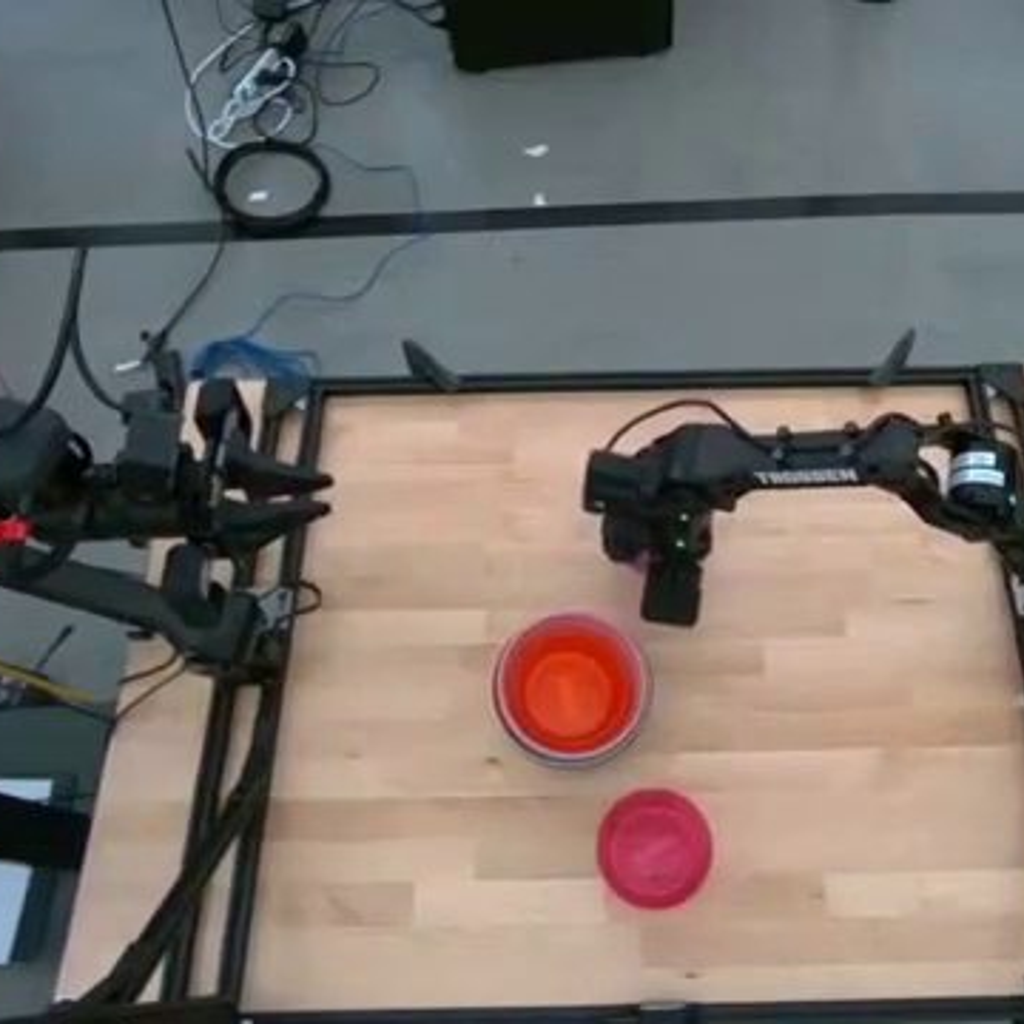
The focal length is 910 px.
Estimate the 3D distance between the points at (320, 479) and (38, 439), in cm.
17.7
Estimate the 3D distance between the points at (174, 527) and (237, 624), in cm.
31.0
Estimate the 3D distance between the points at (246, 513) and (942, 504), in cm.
53.3
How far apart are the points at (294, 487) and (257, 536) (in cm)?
4.6
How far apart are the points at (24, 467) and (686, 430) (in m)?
0.51
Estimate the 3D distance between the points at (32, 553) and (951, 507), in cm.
83.4
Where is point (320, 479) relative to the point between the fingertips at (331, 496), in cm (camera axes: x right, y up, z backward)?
-0.9, 1.3, 0.0
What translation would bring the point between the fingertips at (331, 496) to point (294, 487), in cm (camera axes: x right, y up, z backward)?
-3.2, 0.7, -1.1
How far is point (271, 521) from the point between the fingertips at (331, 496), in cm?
4.6
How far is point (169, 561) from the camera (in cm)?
60.0
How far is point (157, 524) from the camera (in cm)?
63.5
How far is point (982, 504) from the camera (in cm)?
74.0
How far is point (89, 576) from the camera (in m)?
0.87
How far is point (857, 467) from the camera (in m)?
0.75
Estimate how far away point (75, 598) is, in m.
0.86
